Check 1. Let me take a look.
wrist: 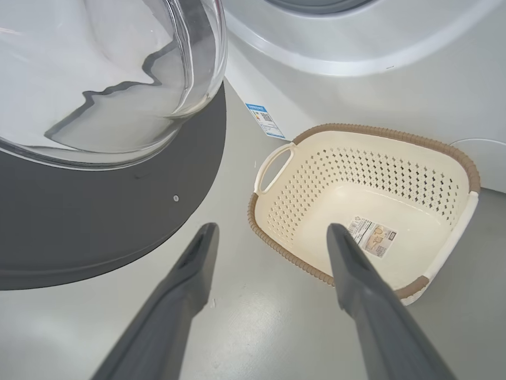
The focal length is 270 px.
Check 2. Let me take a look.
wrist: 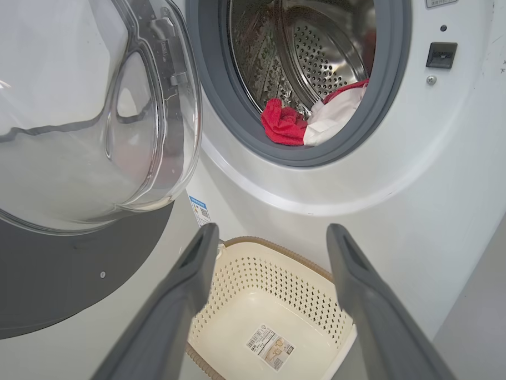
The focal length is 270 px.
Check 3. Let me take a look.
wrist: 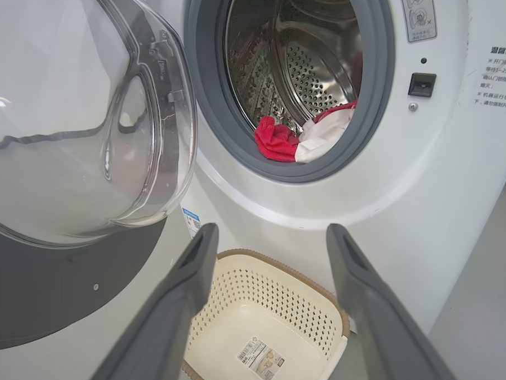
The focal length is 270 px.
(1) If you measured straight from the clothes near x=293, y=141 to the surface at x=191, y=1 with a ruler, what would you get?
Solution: 27.6 centimetres.
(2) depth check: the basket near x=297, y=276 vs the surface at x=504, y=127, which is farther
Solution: The basket near x=297, y=276.
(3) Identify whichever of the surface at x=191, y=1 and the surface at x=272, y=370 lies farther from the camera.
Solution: The surface at x=272, y=370.
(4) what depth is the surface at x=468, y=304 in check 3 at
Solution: 57.5 centimetres.
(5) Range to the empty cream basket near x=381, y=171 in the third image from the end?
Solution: 49.7 centimetres.
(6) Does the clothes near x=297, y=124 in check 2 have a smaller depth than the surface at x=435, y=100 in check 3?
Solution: No.
